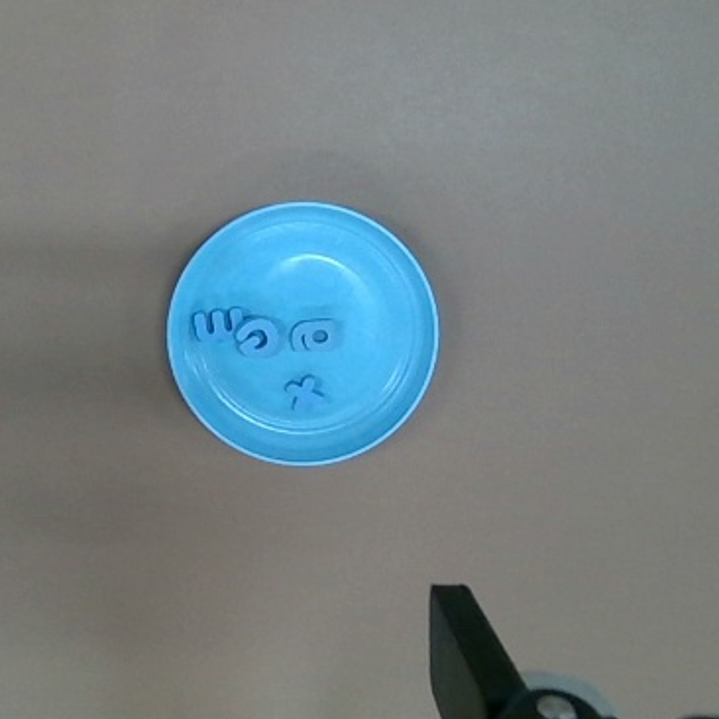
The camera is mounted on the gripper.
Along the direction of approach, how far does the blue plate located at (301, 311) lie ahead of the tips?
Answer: approx. 41.4 cm
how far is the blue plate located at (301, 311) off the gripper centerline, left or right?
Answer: 4.9 cm right
